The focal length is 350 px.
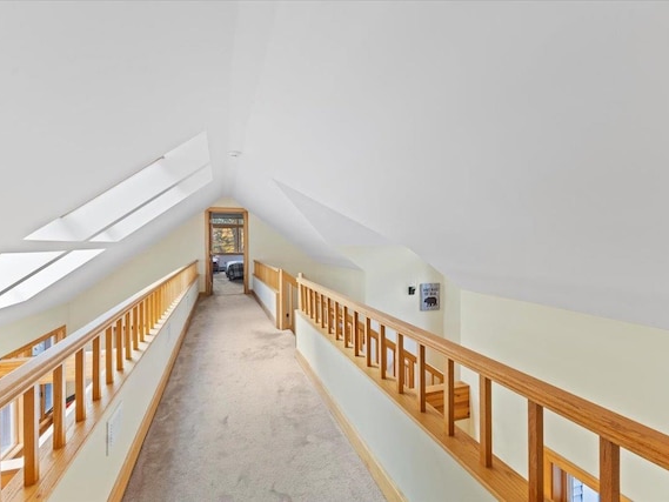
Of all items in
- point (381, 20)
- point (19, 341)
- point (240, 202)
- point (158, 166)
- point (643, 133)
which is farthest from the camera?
point (240, 202)

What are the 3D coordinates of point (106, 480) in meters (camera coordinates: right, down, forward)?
(-0.99, 0.99, 1.49)

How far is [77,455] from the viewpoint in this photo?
1182 mm

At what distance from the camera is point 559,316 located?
87.0 inches

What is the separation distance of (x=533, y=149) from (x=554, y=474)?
2.26 m

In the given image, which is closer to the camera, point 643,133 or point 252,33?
point 643,133

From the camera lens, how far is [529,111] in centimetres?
99

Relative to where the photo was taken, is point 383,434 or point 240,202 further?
point 240,202

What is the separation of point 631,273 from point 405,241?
1.44m

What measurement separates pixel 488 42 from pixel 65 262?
5.07 metres

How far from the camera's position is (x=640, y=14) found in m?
0.67

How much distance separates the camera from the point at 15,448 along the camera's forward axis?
7.31 feet

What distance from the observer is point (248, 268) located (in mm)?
8077

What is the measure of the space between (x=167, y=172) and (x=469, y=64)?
332 centimetres

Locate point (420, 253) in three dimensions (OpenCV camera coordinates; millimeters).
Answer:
(669, 18, 2724)

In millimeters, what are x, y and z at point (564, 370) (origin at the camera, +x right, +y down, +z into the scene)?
(1437, 748, 2185)

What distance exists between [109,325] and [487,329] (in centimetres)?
262

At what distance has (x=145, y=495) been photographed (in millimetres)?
1689

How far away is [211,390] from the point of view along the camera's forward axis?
286 cm

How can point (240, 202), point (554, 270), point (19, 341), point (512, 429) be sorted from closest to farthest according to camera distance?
1. point (554, 270)
2. point (512, 429)
3. point (19, 341)
4. point (240, 202)

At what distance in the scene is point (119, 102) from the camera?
1444 mm

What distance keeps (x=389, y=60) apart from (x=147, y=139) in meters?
1.59

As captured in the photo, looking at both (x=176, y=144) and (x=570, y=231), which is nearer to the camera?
(x=570, y=231)
